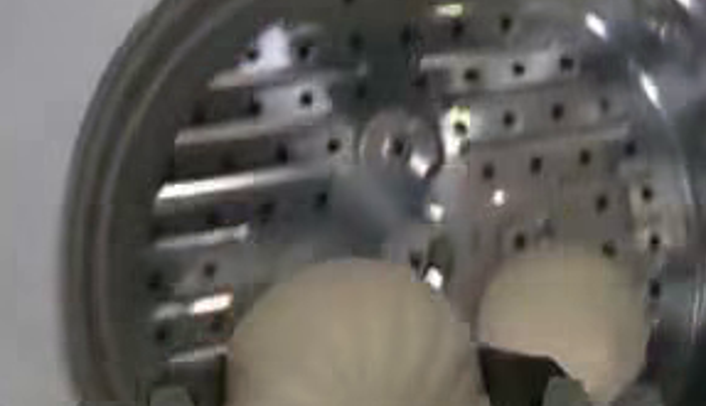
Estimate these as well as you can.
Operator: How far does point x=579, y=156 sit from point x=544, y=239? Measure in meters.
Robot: About 0.044 meters
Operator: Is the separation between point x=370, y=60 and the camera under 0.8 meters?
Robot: Yep
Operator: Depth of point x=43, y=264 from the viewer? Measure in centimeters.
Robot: About 48.6 centimeters
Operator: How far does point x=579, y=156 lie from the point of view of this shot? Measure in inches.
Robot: About 15.1 inches
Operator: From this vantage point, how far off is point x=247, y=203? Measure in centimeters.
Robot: About 36.4 centimeters
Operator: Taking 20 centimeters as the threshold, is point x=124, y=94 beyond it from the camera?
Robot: Yep
